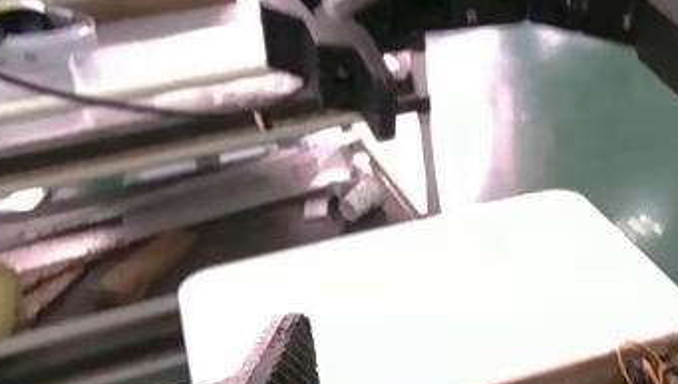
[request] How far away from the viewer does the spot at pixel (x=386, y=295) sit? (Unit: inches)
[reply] That's 41.5 in.
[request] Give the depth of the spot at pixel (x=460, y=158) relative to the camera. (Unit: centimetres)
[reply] It's about 285.3 cm away.
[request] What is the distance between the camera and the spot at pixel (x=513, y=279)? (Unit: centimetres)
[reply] It's about 104.6 cm away.
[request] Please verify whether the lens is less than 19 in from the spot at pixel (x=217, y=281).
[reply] no
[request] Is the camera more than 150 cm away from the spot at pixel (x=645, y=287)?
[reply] no
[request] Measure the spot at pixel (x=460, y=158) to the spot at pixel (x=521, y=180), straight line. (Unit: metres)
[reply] I get 0.258 m.
